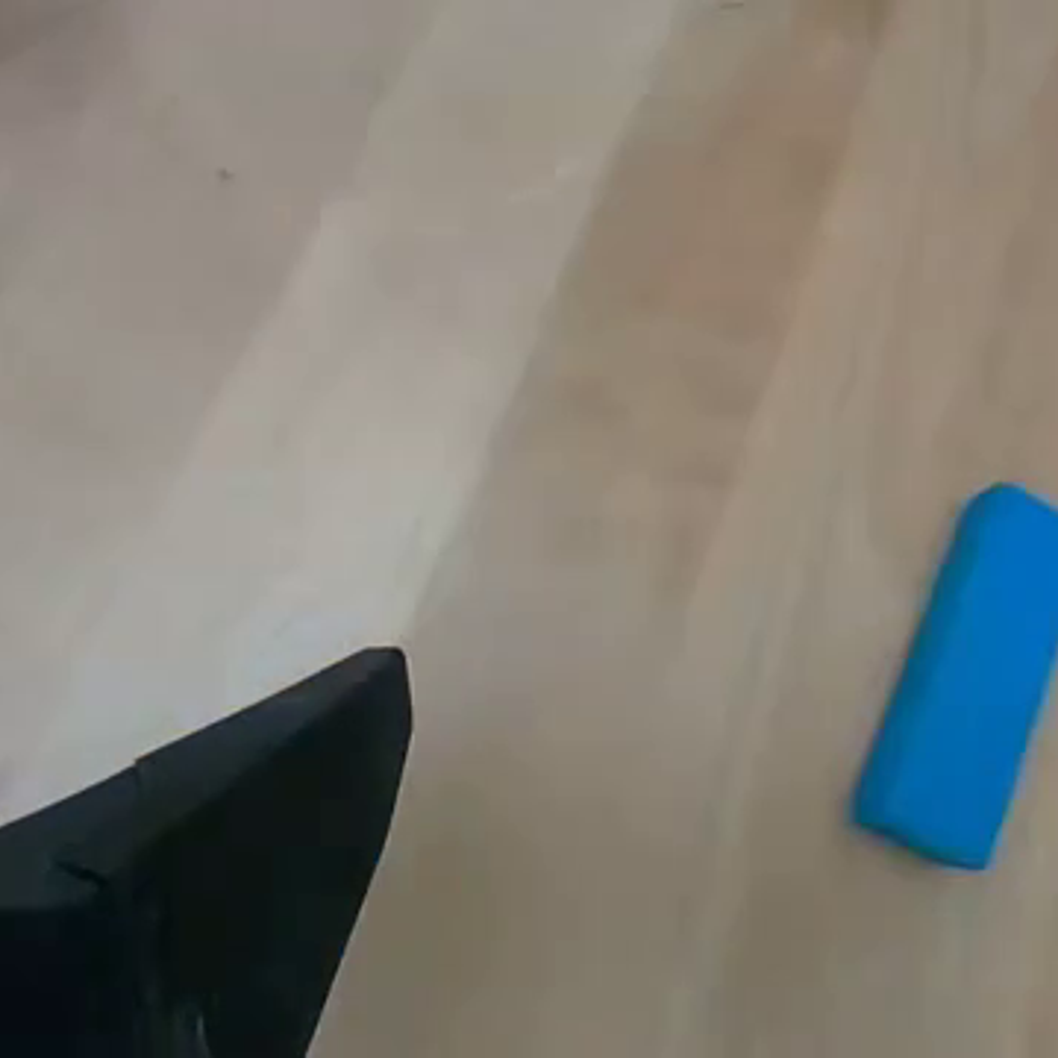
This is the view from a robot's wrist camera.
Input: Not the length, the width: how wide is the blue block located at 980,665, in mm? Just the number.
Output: 27
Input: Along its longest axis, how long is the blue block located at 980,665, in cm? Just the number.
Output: 7.6
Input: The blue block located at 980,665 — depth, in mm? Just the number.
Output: 184
